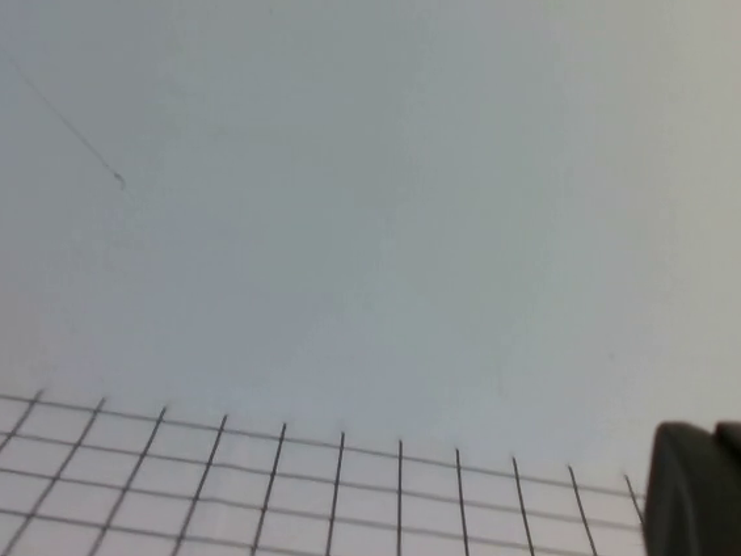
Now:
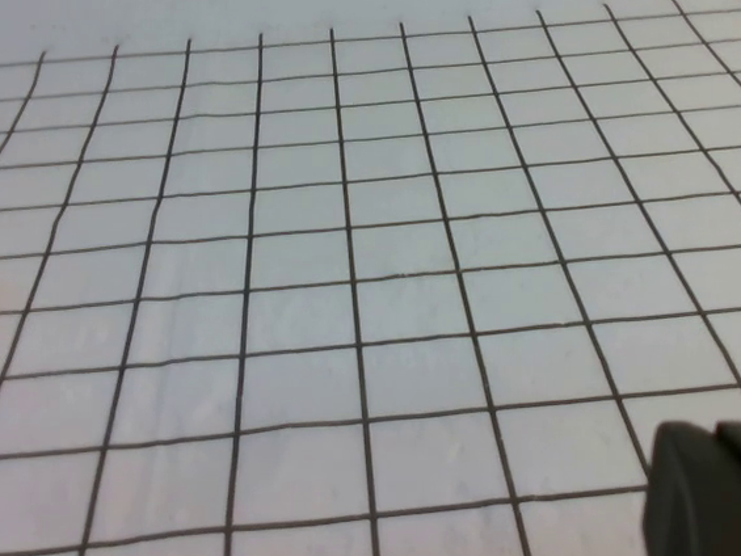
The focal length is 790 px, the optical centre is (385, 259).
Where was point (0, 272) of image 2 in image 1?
out of view
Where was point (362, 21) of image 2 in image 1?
[371, 439]
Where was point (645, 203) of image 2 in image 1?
out of view
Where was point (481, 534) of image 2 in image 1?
out of view
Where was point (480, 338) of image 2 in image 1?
out of view
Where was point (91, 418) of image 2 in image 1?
out of view
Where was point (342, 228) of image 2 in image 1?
out of view
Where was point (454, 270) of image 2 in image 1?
out of view
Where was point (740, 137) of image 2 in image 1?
out of view
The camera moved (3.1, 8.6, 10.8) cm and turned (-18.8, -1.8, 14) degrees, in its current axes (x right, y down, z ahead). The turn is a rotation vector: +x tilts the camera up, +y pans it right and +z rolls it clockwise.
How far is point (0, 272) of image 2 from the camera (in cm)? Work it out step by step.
Same point in image 1: out of view, so can't triangulate
Estimated depth ≈ 34.6 cm
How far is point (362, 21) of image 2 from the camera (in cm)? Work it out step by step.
Same point in image 1: (371, 439)
Lens distortion: small
With the camera's turn undone = (371, 439) rotated by (18.8, 1.8, -14) degrees = (408, 174)
Shift in y = 174 - 21 = 153 px
Pixels from centre = 174 - 259 = -85 px
Depth = (focal length * move down - pixels from centre * move ahead) / shift = (790 * 8.6 - (-85) * 10.8) / 153 = (6794 - (-918)) / 153 = 7712 / 153 = 50.4 cm
